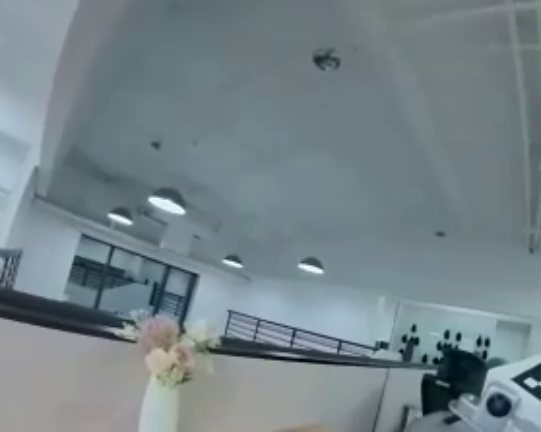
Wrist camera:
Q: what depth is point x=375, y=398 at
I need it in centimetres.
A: Somewhere near 118.2 cm.
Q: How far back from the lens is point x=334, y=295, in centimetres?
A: Depth: 543.3 cm.
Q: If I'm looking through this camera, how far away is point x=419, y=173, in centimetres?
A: That's 369.8 cm.
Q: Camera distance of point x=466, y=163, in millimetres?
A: It's roughly 3129 mm from the lens.
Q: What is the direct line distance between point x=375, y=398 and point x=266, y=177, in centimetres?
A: Roughly 436.3 cm.
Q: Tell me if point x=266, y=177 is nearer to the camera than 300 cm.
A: No
